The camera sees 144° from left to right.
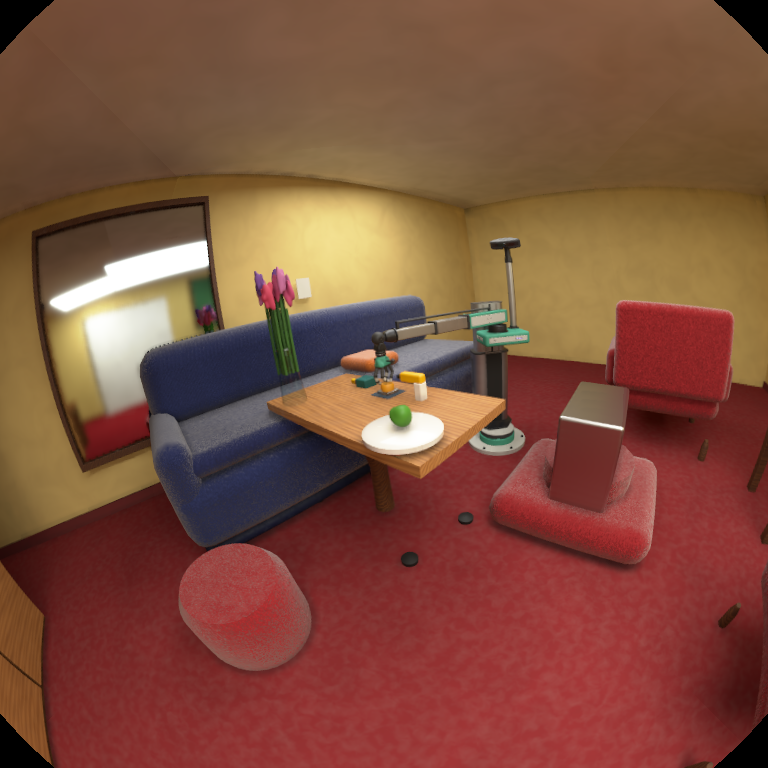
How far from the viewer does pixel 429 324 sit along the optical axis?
174.6cm

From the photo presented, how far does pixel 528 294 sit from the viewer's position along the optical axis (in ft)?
14.639

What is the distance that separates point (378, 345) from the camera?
161.9 cm

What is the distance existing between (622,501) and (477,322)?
1399 mm

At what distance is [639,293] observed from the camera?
3137mm

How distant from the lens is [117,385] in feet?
5.615

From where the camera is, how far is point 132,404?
1.814 m

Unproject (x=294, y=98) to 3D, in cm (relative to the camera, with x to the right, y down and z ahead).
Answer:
(-56.9, -181.4, 127.2)

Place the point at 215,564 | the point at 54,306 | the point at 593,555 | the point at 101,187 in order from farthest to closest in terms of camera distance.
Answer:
the point at 101,187 → the point at 54,306 → the point at 593,555 → the point at 215,564

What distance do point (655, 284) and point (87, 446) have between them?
21.455 feet

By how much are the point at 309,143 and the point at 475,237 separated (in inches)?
143.94

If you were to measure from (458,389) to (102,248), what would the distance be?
331.5 cm

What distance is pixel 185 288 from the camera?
201.3 centimetres

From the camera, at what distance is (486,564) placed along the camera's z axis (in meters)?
1.254

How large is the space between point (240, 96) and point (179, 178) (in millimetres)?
1166

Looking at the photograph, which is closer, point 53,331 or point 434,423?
point 434,423

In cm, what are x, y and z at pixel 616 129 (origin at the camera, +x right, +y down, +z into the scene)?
(201.1, -220.2, 140.7)

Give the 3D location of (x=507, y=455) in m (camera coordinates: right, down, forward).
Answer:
(0.943, 0.546, 2.158)

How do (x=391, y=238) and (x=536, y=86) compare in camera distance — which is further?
(x=391, y=238)

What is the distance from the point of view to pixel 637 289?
3142mm

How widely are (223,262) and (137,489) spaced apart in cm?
214.4

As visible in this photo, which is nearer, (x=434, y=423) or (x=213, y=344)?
(x=434, y=423)

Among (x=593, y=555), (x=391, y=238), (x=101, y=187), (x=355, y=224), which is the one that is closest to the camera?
(x=593, y=555)
